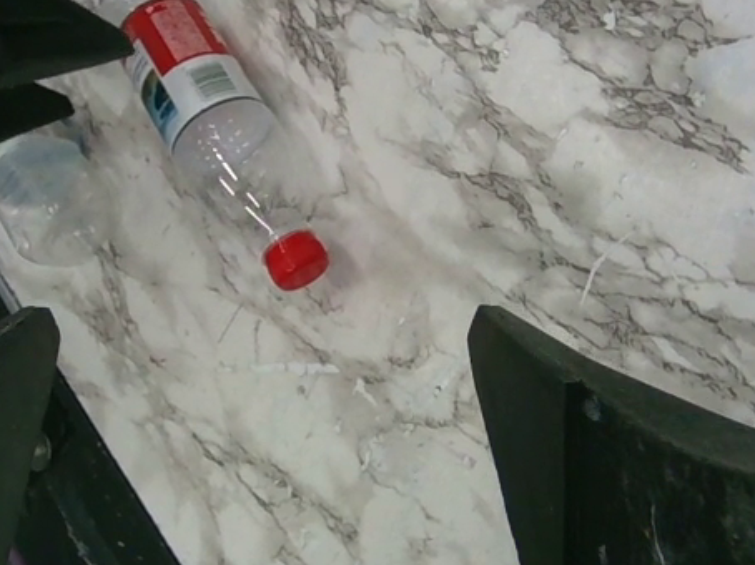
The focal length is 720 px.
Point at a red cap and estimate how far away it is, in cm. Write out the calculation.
Pixel: (298, 260)
Edges: (269, 273), (323, 246)
Size in the image = sqrt((323 - 269)**2 + (273 - 246)**2) = 60 px
Physical size ~ 3.1 cm
Distance = focal length * physical size / size in the image = 720 * 3.1 / 60 = 37.2 cm
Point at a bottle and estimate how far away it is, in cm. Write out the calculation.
Pixel: (215, 122)
Edges: (172, 159), (262, 101)
Size in the image = sqrt((262 - 172)**2 + (159 - 101)**2) = 107 px
Physical size ~ 6.0 cm
Distance = focal length * physical size / size in the image = 720 * 6.0 / 107 = 40.4 cm
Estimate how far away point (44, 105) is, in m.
0.432
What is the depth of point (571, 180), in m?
0.341
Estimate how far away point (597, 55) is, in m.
0.340
